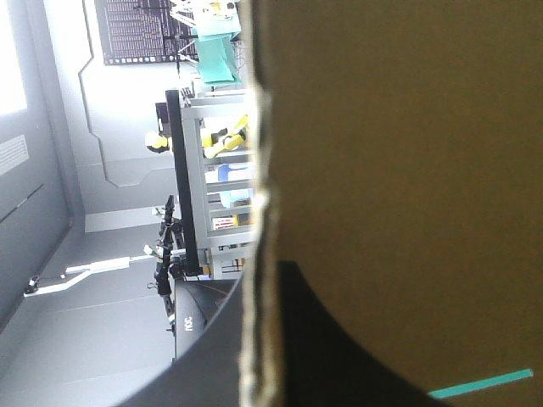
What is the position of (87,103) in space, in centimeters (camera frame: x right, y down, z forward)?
(-219.4, -96.2, 514.6)

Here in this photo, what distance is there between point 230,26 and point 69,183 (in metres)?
3.046

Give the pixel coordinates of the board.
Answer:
(398, 153)

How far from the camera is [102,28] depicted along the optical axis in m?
4.857

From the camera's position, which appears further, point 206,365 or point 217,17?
point 217,17

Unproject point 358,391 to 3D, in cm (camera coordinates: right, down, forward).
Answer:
(1.3, 3.0, 6.1)

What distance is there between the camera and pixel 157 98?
5297 millimetres

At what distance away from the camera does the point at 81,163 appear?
5.377 m

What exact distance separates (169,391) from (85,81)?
5.587 meters

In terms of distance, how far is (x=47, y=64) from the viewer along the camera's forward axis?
4.916 m

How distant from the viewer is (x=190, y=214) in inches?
80.58

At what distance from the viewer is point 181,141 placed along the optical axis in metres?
1.916

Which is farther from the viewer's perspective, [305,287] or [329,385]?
[305,287]

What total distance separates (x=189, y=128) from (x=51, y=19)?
3.883 m

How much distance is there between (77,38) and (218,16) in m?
2.050

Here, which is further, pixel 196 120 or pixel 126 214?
pixel 126 214

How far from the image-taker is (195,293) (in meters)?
2.115

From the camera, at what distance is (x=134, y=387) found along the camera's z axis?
3524 millimetres
